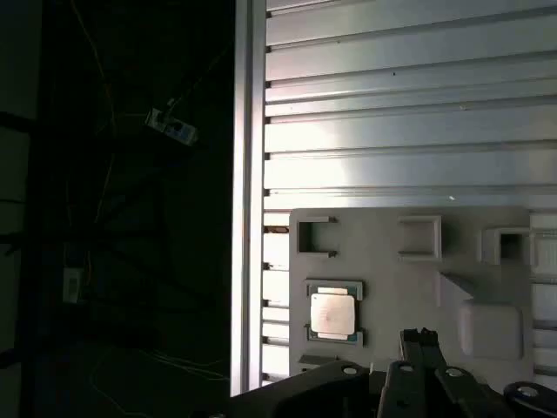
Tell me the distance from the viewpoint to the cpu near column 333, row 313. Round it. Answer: 0.33 m
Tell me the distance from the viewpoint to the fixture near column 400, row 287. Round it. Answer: 0.32 m
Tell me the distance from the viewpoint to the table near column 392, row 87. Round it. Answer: 0.34 m
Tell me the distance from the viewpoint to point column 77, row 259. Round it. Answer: 1.43 m
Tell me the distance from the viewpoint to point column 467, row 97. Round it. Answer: 0.32 m
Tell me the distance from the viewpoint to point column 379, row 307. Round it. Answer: 0.33 m
